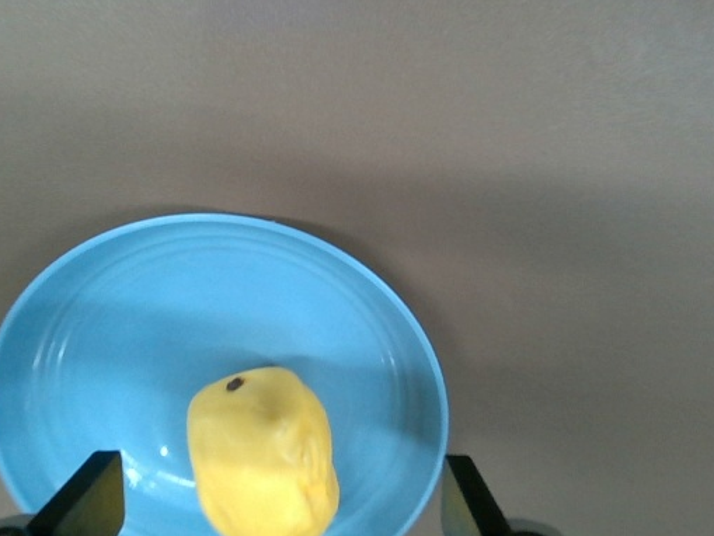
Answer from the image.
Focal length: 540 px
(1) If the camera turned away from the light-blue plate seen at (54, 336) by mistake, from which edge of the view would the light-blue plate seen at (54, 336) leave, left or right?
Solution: Left.
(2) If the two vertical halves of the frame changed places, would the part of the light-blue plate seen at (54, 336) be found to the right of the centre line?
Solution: Yes.
